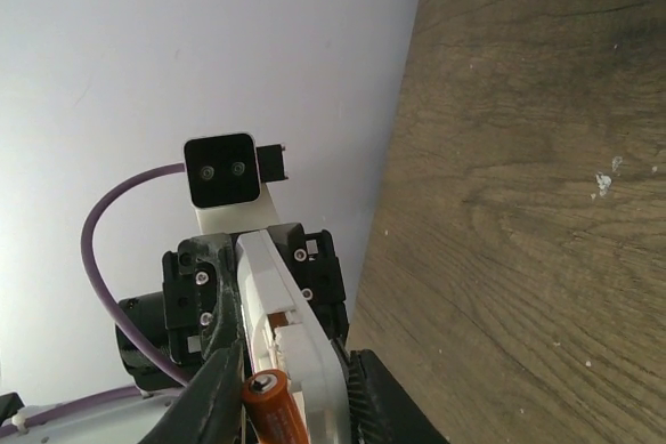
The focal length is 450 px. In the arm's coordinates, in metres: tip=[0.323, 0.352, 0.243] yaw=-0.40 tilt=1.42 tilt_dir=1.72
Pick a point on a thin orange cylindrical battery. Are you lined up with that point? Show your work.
Thin orange cylindrical battery: at (269, 402)
Going straight down, the gripper lands at: (306, 377)
Gap right in the image ≈ 0.008 m (as if seen from straight overhead; perspective puts the point's pixel left of the landing spot)
Gap up in the image ≈ -0.007 m
Image right, in the arm's axes = (cos(yaw), sin(yaw)) = (cos(-0.40), sin(-0.40)) = (0.921, -0.389)
Image up, in the arm's axes = (-sin(yaw), cos(yaw)) = (0.389, 0.921)
Move = gap right · image right + gap up · image up = 0.008 · (0.921, -0.389) + (-0.007) · (0.389, 0.921) = (0.005, -0.010) m
New position = tip + move = (0.323, 0.352) + (0.005, -0.010) = (0.328, 0.342) m
Distance to move = √(0.005² + (-0.010)²) = 0.011 m
Lined up (within 0.02 m)? 0.011 < 0.02, so yes
